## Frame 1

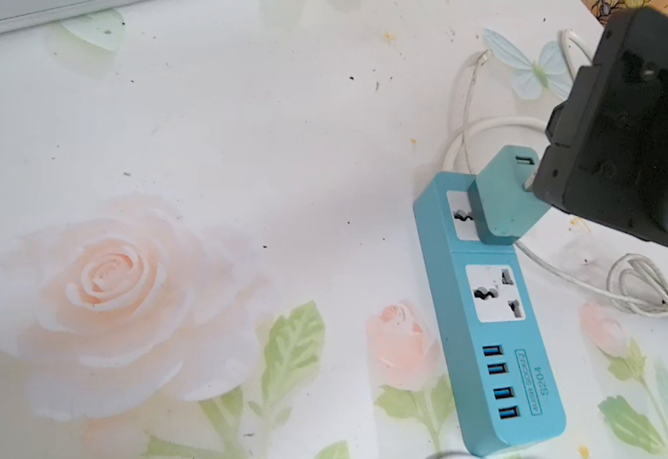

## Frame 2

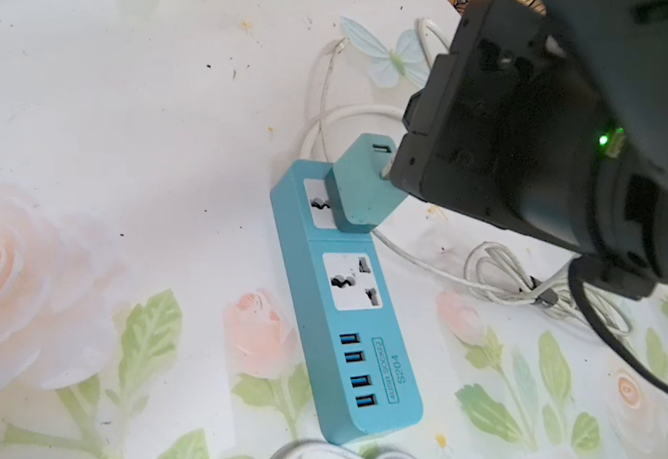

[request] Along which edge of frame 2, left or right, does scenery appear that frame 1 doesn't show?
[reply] Right.
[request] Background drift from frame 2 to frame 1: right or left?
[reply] Right.
